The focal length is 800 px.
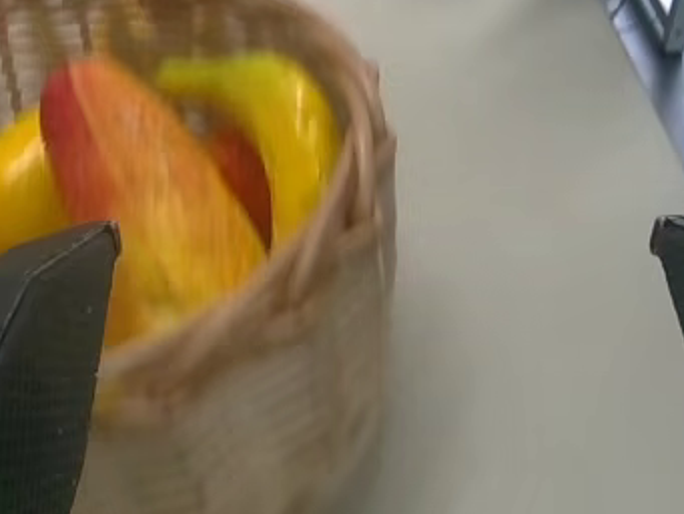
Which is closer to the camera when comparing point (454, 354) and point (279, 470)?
point (279, 470)

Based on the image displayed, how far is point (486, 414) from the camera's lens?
255mm

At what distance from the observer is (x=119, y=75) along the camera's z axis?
238 mm

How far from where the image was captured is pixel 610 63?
0.382m

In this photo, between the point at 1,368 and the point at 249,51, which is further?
the point at 249,51

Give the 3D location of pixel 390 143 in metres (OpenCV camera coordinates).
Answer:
(0.013, -0.030, 0.209)

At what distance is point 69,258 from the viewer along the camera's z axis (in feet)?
0.282

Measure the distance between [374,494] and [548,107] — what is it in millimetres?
201

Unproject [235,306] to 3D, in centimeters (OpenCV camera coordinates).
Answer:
(-2.2, 1.0, 16.2)

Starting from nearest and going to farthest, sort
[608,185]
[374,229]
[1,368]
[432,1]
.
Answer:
1. [1,368]
2. [374,229]
3. [608,185]
4. [432,1]

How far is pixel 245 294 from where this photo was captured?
16.3 cm

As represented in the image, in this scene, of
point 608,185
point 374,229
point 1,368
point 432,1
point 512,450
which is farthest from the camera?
point 432,1

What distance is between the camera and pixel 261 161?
25.0cm

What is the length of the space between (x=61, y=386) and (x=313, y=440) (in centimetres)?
13.3

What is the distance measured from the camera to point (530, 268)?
0.964 feet

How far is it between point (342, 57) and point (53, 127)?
0.089 meters

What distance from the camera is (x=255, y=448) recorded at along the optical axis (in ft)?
0.623

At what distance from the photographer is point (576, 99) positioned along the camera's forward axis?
1.193ft

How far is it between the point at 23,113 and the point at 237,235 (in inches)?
5.61

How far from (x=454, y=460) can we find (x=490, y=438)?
0.014 metres

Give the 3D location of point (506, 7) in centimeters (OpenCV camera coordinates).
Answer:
(8.8, -13.5, 42.1)

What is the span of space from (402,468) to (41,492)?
18.0 centimetres

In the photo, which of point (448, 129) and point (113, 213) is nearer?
point (113, 213)
